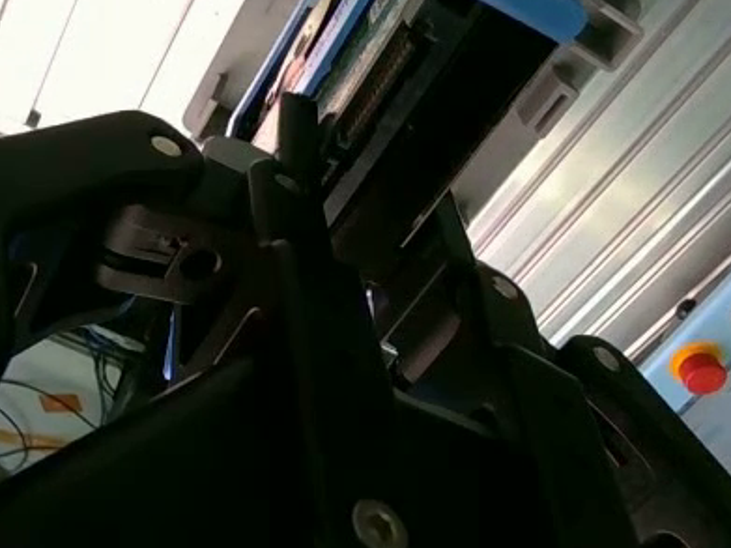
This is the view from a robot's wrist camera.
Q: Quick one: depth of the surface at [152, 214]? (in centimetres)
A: 10.1
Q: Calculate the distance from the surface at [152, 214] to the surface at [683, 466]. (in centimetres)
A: 8.4
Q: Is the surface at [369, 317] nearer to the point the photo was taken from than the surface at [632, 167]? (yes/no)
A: Yes
